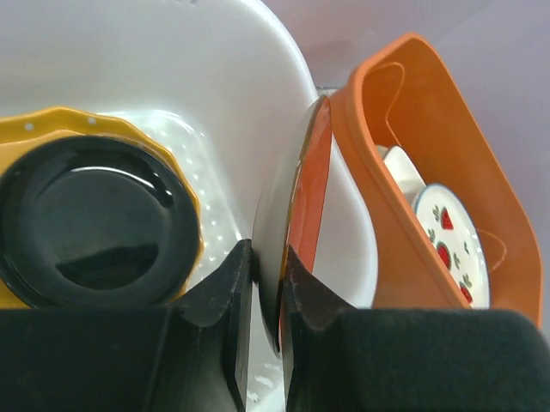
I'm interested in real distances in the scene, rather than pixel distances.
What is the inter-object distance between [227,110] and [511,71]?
451 mm

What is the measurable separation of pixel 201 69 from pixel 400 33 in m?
0.354

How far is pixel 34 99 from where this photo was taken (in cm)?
26.4

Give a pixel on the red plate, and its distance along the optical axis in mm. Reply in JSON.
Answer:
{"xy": [311, 184], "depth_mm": 174}

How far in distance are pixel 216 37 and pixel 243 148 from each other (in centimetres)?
10.7

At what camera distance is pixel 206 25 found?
26.7 centimetres

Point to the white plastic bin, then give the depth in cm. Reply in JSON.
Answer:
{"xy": [172, 60], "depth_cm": 29.3}

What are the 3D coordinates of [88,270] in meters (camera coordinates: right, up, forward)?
(-0.129, -0.044, 0.240)

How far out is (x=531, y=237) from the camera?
1.599 ft

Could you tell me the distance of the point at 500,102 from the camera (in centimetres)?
51.8

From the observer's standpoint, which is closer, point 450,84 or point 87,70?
point 87,70

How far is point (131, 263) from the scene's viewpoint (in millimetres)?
261

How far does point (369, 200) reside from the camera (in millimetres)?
305

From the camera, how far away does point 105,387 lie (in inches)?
1.15

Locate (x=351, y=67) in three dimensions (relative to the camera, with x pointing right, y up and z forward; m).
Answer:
(0.135, 0.231, 0.547)

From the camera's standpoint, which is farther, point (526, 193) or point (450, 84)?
point (526, 193)

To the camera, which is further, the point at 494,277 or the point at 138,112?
the point at 494,277

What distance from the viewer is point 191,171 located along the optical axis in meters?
0.360

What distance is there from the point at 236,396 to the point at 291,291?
0.093 feet
